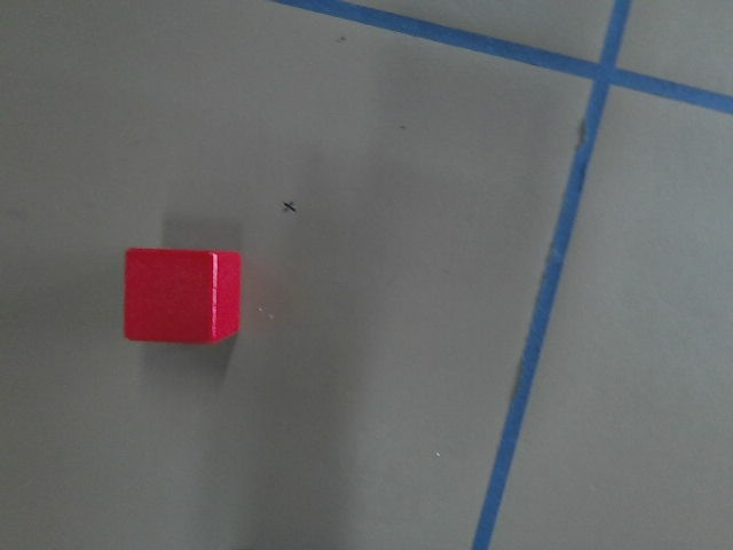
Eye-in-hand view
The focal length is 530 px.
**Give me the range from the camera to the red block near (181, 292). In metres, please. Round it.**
The z-distance from the camera to the red block near (181, 292) is 0.28m.

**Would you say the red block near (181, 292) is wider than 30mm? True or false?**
true

